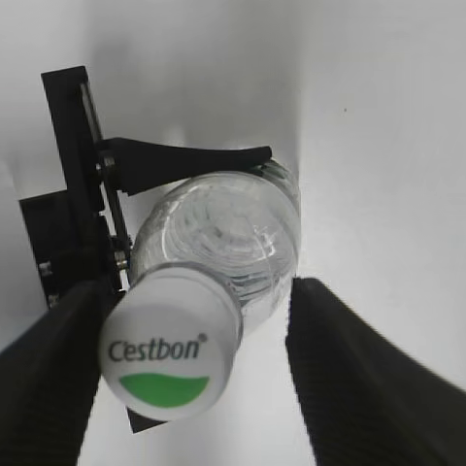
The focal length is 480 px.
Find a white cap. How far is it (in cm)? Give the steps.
Position in the image: (170, 340)
Endpoints: (125, 404), (222, 284)
Apparent size = √((222 − 125)² + (404 − 284)²) = 154 px
True size ≈ 3.6 cm
Depth = focal length × true size ÷ apparent size = 480 × 3.6 ÷ 154 = 11.2 cm
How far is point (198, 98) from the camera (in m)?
0.264
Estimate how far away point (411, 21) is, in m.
0.236
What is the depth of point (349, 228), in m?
0.270
